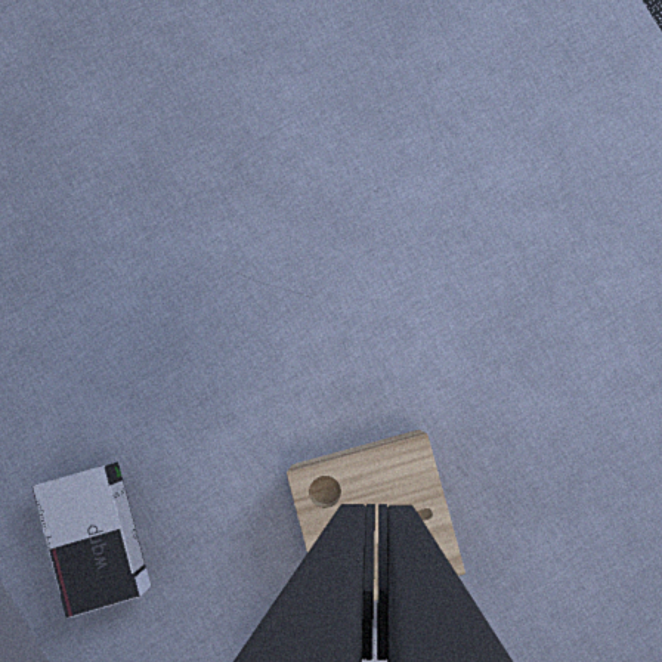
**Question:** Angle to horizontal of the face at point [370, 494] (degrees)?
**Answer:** 0

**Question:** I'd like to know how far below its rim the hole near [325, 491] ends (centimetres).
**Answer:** 1.5

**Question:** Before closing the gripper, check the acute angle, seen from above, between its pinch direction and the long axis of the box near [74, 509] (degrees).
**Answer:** 73

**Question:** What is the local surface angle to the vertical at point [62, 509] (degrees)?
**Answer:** 90

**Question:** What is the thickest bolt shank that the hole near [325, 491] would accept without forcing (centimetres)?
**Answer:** 1.8

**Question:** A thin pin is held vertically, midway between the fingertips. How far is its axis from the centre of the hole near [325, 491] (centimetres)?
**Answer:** 3.1

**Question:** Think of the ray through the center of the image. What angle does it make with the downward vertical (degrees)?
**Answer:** 6

